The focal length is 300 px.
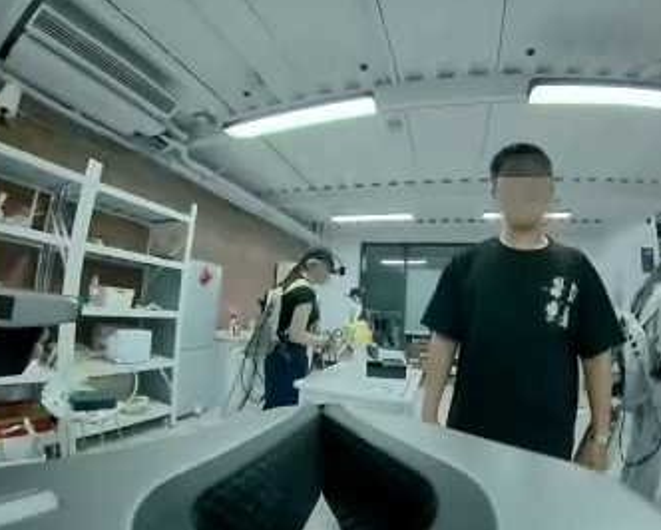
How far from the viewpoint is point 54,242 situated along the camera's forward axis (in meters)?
1.434

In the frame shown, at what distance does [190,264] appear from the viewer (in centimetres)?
260.8

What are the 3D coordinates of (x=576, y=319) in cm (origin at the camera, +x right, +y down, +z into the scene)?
(63.0, 14.5, 64.5)

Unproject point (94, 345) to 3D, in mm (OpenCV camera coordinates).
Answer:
(-1852, 652, 1967)

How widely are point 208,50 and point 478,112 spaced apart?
2239mm

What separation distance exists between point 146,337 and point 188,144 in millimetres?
1890

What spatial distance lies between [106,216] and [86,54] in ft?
4.574

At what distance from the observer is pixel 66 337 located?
1503 millimetres

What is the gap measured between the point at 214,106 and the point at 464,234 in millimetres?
3963

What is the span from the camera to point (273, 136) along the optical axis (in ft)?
9.647

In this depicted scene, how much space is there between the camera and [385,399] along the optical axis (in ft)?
4.463

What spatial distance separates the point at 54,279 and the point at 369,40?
9.493 ft

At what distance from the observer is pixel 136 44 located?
1.629m

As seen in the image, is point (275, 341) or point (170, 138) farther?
point (170, 138)

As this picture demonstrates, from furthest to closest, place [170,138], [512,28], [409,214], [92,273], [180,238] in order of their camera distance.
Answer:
1. [409,214]
2. [180,238]
3. [170,138]
4. [92,273]
5. [512,28]

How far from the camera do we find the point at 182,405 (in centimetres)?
249.9

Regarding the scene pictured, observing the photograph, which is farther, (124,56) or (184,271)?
(184,271)

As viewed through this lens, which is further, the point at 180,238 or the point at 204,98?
the point at 180,238

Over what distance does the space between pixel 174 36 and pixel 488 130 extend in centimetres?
274.7

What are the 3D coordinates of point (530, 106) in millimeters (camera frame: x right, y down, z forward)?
(1687, -1312, 2068)

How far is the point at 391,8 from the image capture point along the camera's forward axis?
141.6cm

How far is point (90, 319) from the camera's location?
6.819 feet

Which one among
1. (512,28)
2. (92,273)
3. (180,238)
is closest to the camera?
(512,28)
